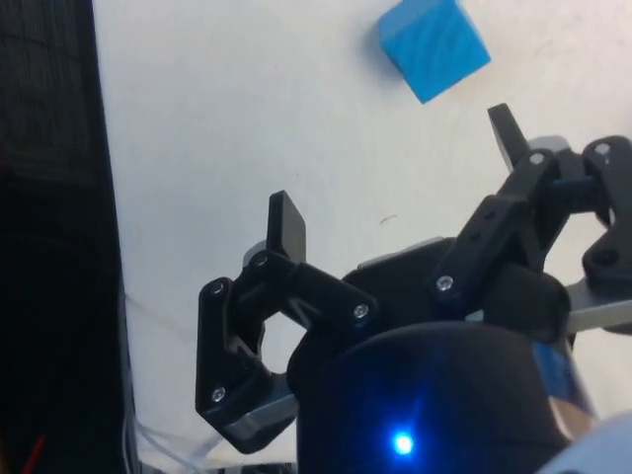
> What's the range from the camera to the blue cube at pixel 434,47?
about 0.365 metres
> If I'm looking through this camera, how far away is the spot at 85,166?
about 1.431 metres
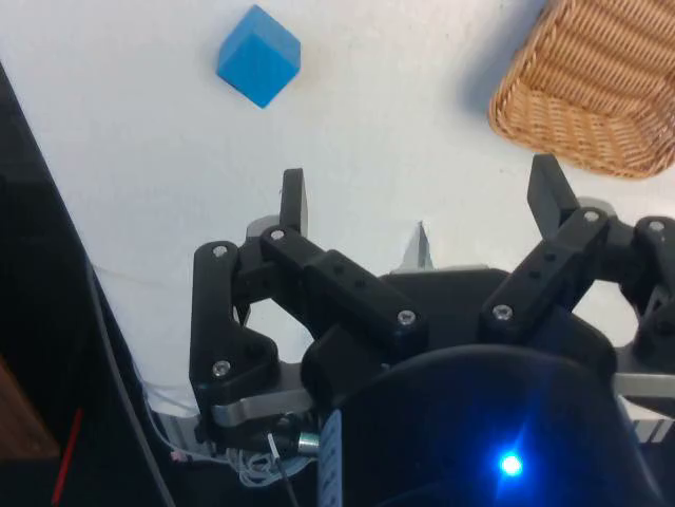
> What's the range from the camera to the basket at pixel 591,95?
about 0.580 metres
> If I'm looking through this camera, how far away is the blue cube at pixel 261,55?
about 0.509 metres
